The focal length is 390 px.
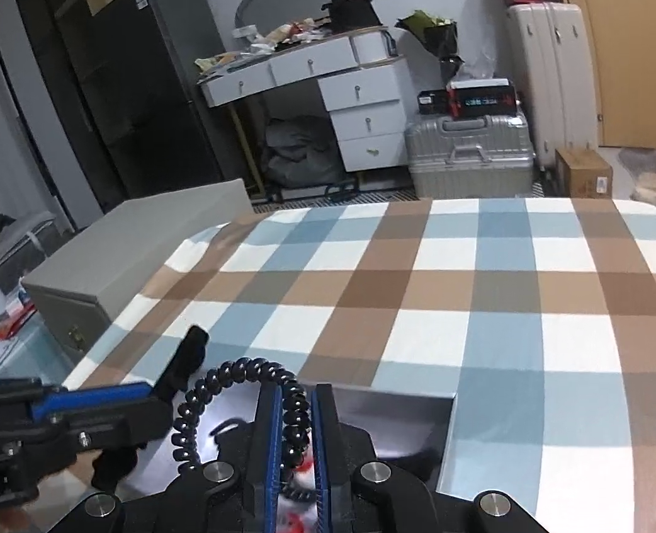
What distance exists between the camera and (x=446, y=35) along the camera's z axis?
1442mm

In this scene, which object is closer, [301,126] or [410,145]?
[410,145]

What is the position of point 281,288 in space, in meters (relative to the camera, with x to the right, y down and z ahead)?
(-0.051, 0.023, 0.418)

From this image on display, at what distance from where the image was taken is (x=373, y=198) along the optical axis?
1.676 meters

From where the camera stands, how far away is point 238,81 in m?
1.647

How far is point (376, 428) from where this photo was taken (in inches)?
8.16

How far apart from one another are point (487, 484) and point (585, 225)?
0.321 m

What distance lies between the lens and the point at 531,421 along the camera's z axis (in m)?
0.207

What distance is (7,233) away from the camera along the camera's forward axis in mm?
1520

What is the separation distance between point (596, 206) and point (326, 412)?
46.2 centimetres

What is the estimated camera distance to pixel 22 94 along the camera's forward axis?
210.4 cm

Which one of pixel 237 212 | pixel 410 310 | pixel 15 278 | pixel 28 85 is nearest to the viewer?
pixel 410 310

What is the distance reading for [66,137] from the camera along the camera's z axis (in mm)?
2257

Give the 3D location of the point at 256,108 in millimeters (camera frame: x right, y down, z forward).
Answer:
(-391, -908, 2060)

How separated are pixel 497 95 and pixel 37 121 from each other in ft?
10.002

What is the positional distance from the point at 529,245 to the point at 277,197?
1783 mm

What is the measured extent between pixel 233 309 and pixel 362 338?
0.157 m

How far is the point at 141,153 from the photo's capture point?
2110 millimetres

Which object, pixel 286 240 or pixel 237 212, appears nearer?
pixel 286 240

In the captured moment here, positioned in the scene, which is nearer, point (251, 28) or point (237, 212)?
point (237, 212)

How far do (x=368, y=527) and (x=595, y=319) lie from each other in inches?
11.23

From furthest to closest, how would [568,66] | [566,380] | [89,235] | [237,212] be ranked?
1. [568,66]
2. [89,235]
3. [237,212]
4. [566,380]

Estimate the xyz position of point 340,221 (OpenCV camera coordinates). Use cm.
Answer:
(1.8, -6.1, 52.2)
